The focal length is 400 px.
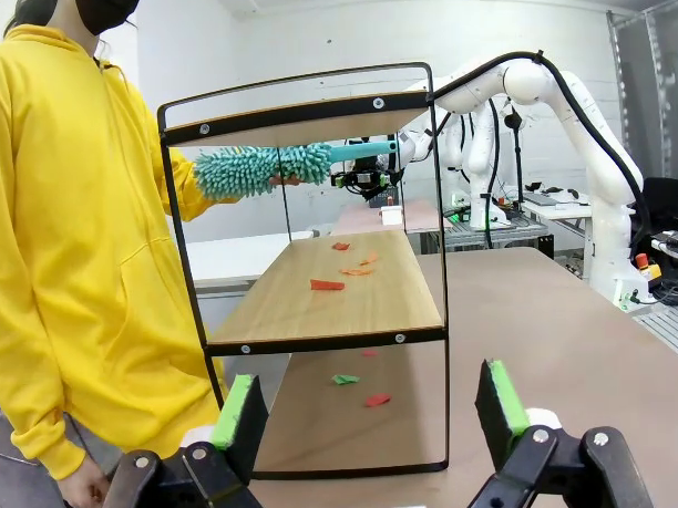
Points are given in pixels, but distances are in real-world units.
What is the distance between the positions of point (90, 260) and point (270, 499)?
1.070 ft

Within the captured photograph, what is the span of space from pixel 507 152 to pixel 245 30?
2594 mm

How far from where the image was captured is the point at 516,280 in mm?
822

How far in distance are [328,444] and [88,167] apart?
1.378 ft

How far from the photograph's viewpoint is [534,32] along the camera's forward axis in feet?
10.428

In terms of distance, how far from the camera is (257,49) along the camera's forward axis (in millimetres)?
3352

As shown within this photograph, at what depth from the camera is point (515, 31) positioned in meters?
3.194

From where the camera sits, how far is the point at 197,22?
2.396 metres

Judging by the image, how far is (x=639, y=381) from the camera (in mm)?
402

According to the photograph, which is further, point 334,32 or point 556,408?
point 334,32

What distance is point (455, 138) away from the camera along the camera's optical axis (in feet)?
8.704

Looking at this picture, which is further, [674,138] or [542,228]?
[674,138]

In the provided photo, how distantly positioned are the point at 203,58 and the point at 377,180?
89.09 inches

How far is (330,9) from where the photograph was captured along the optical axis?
10.703 ft

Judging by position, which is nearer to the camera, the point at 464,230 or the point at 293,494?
the point at 293,494

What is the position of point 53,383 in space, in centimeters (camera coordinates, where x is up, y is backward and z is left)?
(-14.4, -35.1, 31.9)

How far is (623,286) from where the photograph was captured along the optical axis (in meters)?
0.832

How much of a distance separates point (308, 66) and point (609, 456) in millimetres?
3764

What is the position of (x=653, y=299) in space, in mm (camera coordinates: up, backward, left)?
(-121, -845, -851)

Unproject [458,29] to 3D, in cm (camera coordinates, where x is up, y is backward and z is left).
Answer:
(211.2, -324.6, -111.7)

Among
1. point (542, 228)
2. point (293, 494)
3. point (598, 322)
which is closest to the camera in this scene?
point (293, 494)

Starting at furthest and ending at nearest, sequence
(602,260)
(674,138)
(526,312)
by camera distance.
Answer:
1. (674,138)
2. (602,260)
3. (526,312)

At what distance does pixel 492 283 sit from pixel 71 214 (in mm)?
778
